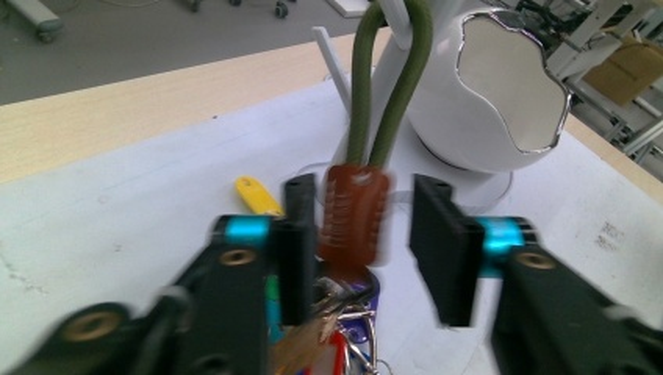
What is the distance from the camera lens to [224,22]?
4.763 feet

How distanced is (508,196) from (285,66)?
25.8 centimetres

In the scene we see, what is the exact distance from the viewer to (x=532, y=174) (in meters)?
0.36

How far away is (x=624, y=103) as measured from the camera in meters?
2.40

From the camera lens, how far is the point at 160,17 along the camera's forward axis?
4.352 ft

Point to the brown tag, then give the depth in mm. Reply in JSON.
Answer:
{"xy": [354, 217], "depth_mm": 97}

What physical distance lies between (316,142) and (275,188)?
61 mm

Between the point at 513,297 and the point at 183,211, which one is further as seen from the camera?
the point at 183,211

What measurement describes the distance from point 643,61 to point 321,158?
117.27 inches

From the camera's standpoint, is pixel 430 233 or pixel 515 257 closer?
pixel 515 257

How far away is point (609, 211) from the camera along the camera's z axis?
0.36m

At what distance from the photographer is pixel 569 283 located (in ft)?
0.21

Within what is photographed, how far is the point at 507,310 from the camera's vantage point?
2.71 inches

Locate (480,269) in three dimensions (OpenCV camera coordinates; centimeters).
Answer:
(3.5, 1.9, 7.9)

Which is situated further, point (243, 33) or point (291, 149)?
point (243, 33)

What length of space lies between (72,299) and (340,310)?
0.427ft

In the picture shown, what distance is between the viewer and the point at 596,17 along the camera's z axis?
1.47 meters

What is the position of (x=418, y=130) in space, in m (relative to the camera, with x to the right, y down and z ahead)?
(0.072, -0.046, 0.276)
